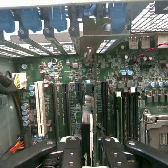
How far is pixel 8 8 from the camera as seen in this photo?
6.8 centimetres

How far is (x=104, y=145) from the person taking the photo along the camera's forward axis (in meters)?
0.095

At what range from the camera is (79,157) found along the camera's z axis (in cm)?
7.7

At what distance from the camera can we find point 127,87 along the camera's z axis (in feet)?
0.712

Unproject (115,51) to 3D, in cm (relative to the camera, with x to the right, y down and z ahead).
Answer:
(4.9, -5.1, 21.6)

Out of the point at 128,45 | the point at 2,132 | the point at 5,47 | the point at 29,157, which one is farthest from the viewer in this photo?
the point at 128,45

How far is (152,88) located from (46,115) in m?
0.177

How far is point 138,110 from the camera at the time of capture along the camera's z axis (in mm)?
223

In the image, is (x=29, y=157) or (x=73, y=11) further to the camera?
(x=73, y=11)

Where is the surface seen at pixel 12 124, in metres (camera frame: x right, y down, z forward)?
(-0.108, 0.062, 0.205)

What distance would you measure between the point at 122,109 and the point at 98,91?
0.153ft

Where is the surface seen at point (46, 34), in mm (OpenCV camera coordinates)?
(-29, -39, 108)

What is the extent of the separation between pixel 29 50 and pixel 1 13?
75mm

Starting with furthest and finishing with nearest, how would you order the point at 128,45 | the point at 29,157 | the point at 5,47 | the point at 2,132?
the point at 128,45 → the point at 2,132 → the point at 5,47 → the point at 29,157

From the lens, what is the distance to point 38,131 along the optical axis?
8.79 inches

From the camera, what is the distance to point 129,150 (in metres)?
0.092

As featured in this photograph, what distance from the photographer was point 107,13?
0.101m

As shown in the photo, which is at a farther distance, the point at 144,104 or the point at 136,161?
the point at 144,104

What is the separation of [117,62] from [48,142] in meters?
0.163

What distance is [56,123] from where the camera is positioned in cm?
22.3

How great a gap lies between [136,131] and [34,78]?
0.185 metres

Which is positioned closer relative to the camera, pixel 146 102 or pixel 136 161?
pixel 136 161

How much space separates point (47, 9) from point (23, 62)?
0.462 ft
